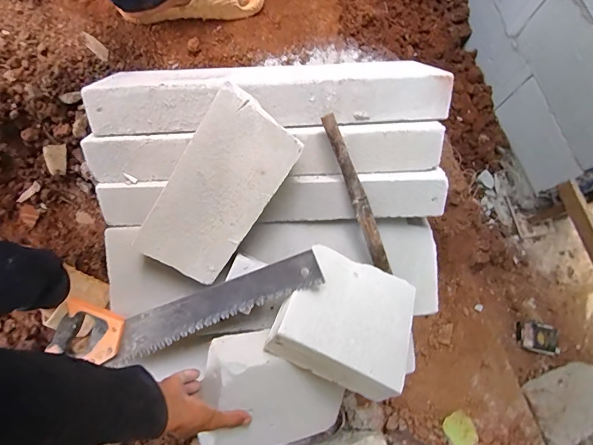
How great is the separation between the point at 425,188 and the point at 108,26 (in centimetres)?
70.9

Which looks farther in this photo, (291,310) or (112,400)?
(291,310)

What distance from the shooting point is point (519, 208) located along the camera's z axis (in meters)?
1.158

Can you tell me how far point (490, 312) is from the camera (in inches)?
41.35

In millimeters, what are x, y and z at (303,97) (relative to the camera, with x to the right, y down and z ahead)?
(11, -205, 619)

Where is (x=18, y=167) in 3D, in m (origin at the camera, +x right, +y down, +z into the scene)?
(-0.595, -0.119, 0.811)

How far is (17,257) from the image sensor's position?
0.637 metres

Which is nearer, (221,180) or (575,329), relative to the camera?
(221,180)

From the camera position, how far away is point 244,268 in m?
0.605

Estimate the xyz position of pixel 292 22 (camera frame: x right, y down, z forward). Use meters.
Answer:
(-0.009, -0.420, 0.795)

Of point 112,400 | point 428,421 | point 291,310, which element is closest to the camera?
point 112,400

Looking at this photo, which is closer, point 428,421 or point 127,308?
point 127,308

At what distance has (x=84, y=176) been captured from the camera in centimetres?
79.7

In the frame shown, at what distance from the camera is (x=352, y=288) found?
611mm

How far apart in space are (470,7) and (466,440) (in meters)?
1.187

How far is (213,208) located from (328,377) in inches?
12.14

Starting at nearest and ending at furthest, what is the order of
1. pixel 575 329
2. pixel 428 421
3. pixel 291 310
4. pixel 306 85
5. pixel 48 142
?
1. pixel 291 310
2. pixel 306 85
3. pixel 48 142
4. pixel 428 421
5. pixel 575 329

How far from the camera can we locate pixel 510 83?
1.096 metres

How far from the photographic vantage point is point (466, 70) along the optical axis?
1.196m

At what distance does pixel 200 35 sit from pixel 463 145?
0.817 m

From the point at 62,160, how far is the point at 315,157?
53.4 cm

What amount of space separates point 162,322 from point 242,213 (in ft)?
0.758

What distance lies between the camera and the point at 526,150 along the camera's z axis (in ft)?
3.671
